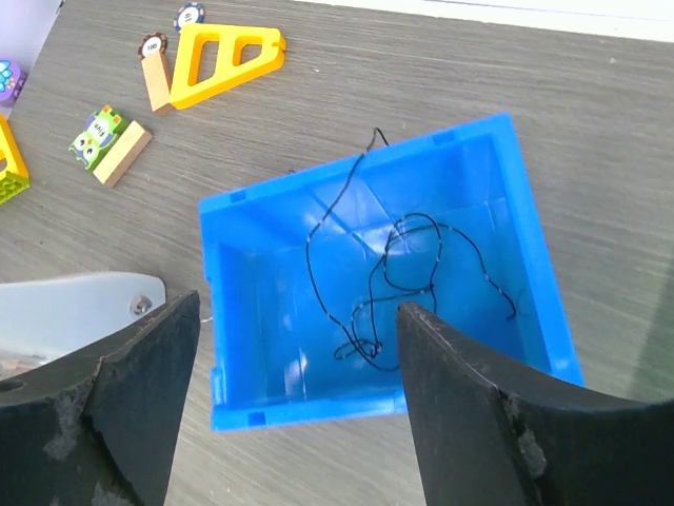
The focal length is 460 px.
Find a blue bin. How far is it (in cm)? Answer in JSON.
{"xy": [449, 174], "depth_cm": 29.6}
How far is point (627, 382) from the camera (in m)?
0.295
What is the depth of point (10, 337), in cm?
30.8
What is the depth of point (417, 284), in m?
0.357
